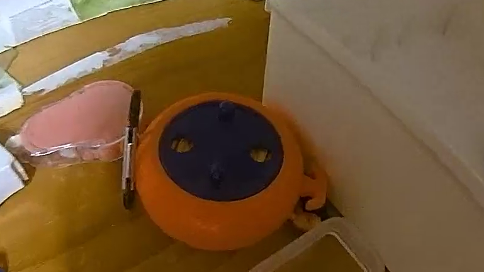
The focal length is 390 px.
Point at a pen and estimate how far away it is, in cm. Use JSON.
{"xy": [136, 96], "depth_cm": 15.9}
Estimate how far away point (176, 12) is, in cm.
26.2
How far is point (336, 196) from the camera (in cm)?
18.8
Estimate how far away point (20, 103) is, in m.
0.20
